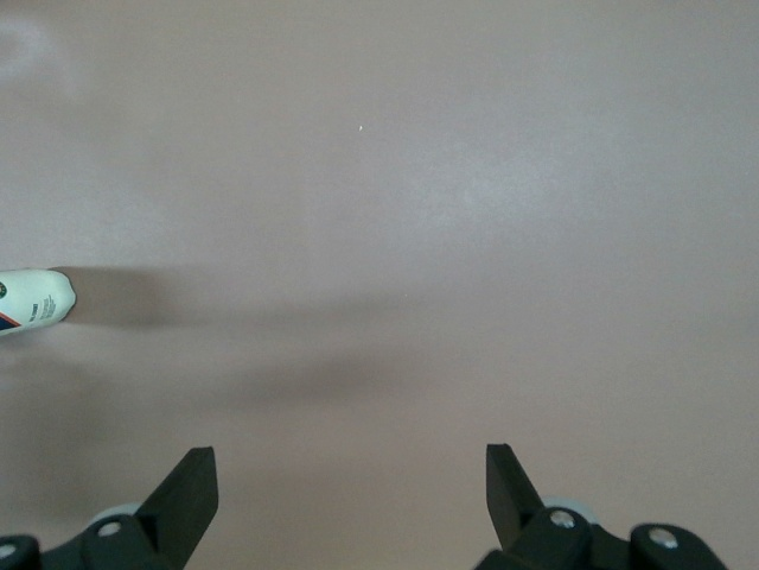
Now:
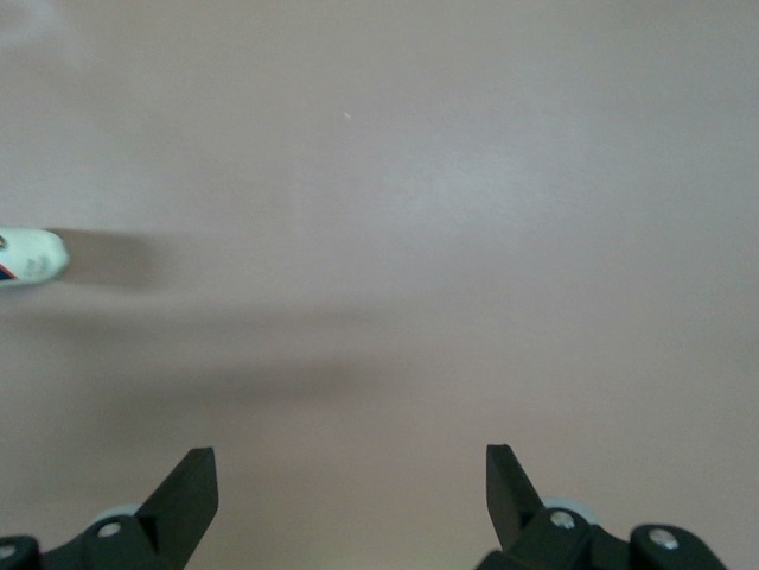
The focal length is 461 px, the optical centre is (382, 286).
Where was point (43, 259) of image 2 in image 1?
[47, 302]
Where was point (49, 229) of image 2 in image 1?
[54, 269]
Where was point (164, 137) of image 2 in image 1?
[167, 163]
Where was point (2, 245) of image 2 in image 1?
[3, 291]
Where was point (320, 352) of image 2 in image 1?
[345, 384]
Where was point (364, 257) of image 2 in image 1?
[387, 279]
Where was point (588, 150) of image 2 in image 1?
[630, 148]
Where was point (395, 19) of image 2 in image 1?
[407, 20]
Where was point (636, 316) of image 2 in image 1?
[693, 329]
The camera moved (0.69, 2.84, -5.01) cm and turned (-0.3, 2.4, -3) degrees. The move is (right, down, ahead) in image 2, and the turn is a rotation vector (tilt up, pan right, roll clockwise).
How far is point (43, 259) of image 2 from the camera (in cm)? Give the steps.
In image 1: (47, 302)
Lens distortion: small
Corrected for the turn = (47, 302) rotated by (0.3, -2.4, 3) degrees = (16, 281)
Parallax in x = 16 - 43 = -27 px
Pixels from centre = 16 - 382 = -366 px
Depth = (focal length * move right - pixels from centre * move ahead) / parallax = (461 * 0.69 - (-366) * (-5.01)) / (-27) = (318.09 - 1833.66) / (-27) = -1515.57 / (-27) = 56.1 cm
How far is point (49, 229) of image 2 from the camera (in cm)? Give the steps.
In image 1: (54, 269)
Lens distortion: small
Corrected for the turn = (54, 269) rotated by (0.3, -2.4, 3) degrees = (25, 248)
Parallax in x = 25 - 49 = -24 px
Pixels from centre = 25 - 382 = -357 px
Depth = (focal length * move right - pixels from centre * move ahead) / parallax = (461 * 0.69 - (-357) * (-5.01)) / (-24) = (318.09 - 1788.57) / (-24) = -1470.48 / (-24) = 61.3 cm
